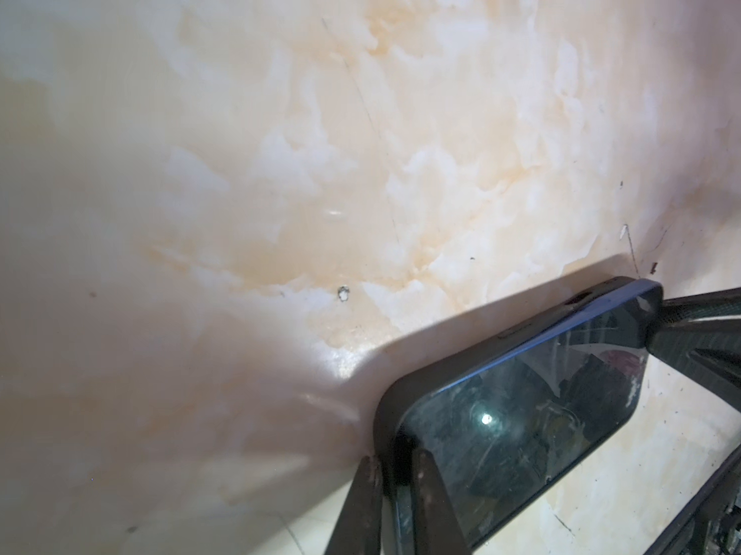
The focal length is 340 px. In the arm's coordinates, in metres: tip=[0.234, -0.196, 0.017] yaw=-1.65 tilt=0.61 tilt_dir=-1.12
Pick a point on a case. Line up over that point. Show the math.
Case: at (384, 430)
Going straight down, the gripper lands at: (391, 479)
Error right in the image: about -0.001 m
Error up in the image: about 0.013 m
Image right, in the arm's axes = (cos(yaw), sin(yaw)) = (cos(-1.65), sin(-1.65)) = (-0.079, -0.997)
Image up, in the arm's axes = (-sin(yaw), cos(yaw)) = (0.997, -0.079)
Move = error right * image right + error up * image up = -0.001 * (-0.079, -0.997) + 0.013 * (0.997, -0.079) = (0.013, 0.000) m
Target = tip + move = (0.234, -0.196) + (0.013, 0.000) = (0.247, -0.196) m
Distance to move = sqrt(0.013^2 + 0.000^2) = 0.013 m
Lined up before the move (within 0.02 m)? 0.013 < 0.02, so yes
